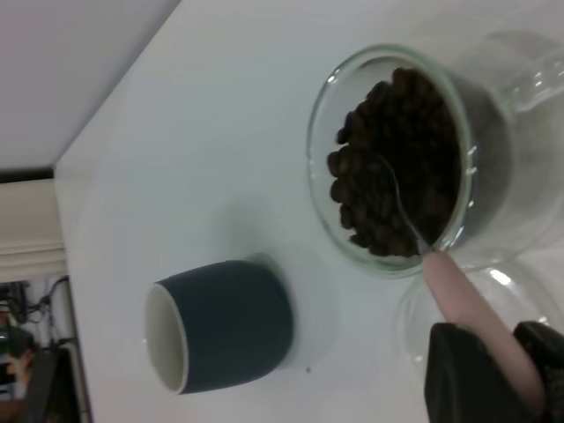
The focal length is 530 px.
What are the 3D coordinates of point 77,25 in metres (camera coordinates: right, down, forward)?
(-0.189, -0.181, 0.514)

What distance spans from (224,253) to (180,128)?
13.5 cm

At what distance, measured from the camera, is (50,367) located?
4.402 feet

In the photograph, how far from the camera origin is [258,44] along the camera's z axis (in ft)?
1.306

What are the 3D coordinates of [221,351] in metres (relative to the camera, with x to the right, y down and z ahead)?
(-0.037, 0.090, 0.357)

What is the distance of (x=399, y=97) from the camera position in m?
0.214

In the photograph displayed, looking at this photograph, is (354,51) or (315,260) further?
(315,260)

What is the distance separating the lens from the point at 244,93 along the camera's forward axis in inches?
16.54

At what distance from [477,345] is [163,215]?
0.493 meters

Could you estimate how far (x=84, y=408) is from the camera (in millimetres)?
1317

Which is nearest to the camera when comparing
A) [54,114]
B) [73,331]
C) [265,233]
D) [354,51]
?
[354,51]

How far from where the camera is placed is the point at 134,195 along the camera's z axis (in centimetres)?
63.8

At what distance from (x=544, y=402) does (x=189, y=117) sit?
43.2 cm

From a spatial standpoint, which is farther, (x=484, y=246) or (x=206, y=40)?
(x=206, y=40)

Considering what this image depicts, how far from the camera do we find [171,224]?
55.9 cm

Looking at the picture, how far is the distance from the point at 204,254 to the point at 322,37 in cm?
24.2

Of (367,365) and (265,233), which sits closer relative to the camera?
(367,365)

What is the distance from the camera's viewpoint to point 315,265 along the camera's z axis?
14.57 inches

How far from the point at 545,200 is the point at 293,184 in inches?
7.16

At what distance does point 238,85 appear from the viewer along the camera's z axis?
1.398ft

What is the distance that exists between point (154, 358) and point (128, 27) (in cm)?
32.4

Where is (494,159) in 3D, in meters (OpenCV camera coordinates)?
(0.079, -0.021, 0.195)

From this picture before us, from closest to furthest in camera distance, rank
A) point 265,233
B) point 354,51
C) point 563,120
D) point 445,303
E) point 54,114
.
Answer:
1. point 445,303
2. point 563,120
3. point 354,51
4. point 265,233
5. point 54,114
